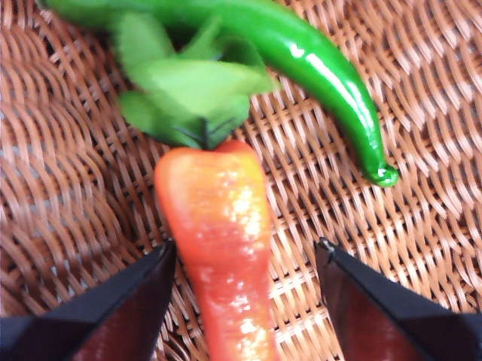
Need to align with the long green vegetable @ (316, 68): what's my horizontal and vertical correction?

Right by 2.6 cm, up by 6.5 cm

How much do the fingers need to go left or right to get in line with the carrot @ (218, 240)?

Left by 1.0 cm

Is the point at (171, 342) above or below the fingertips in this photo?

Below

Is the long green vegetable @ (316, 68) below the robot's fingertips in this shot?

No

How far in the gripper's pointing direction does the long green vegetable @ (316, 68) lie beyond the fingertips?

About 3.6 cm

